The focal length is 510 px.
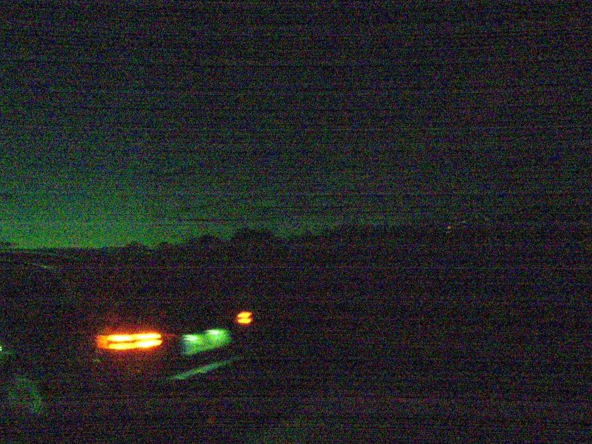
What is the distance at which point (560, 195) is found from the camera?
1941cm

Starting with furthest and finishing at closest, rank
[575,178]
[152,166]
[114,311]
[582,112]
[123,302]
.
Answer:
[152,166] → [582,112] → [575,178] → [123,302] → [114,311]

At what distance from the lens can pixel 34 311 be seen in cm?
368

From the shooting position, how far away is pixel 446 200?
20753 millimetres

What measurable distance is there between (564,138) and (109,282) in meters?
21.8

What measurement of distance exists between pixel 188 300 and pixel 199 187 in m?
23.0

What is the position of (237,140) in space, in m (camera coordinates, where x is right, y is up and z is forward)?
(-3.32, 4.38, 28.60)

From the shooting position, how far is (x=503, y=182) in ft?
63.6

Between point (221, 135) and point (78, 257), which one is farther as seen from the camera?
point (221, 135)

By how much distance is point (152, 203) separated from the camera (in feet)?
91.1

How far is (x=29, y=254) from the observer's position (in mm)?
3899

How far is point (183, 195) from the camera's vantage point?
1033 inches

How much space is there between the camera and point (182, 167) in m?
26.5

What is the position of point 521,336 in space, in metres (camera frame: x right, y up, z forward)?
(3.88, -1.90, 8.77)

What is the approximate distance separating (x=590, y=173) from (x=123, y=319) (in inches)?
723

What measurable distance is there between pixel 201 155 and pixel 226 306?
2876cm

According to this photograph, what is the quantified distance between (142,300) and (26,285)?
1.05 metres

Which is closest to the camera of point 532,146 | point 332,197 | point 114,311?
point 114,311

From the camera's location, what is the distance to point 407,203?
2023 cm

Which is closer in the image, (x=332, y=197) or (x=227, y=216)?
(x=332, y=197)

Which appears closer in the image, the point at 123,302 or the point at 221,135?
the point at 123,302

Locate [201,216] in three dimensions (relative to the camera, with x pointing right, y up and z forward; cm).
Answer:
(-565, 32, 3020)

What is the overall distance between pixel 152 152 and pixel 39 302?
25498 millimetres
